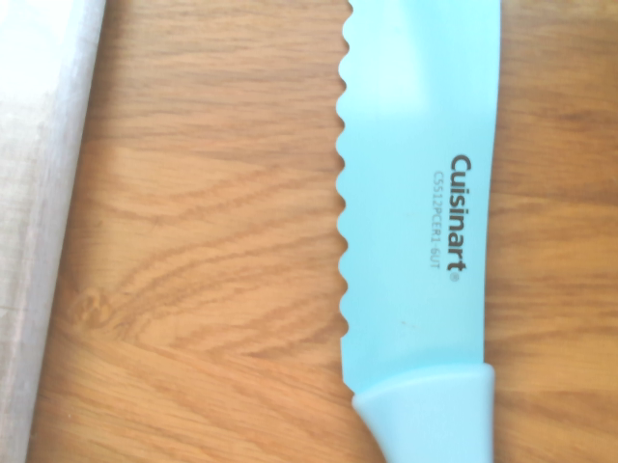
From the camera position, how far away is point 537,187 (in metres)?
0.150

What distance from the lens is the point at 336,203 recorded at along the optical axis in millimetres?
149

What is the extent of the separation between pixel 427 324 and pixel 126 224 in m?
0.079

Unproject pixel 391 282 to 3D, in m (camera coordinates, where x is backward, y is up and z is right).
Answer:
(-0.139, -0.013, 0.019)

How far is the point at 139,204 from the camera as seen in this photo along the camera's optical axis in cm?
15.0

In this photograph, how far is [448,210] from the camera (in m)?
0.138

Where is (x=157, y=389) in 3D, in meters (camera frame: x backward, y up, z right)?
(-0.147, -0.041, -0.038)

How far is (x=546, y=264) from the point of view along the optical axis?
0.488ft

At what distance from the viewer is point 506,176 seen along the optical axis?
5.92 inches

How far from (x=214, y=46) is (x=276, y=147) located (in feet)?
0.100

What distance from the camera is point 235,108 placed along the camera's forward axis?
151 millimetres

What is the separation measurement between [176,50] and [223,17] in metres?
0.015

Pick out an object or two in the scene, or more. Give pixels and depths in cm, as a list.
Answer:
- blade [414, 192]: 13.9 cm

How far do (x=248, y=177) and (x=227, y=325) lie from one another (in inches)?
1.49

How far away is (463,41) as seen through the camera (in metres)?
0.143
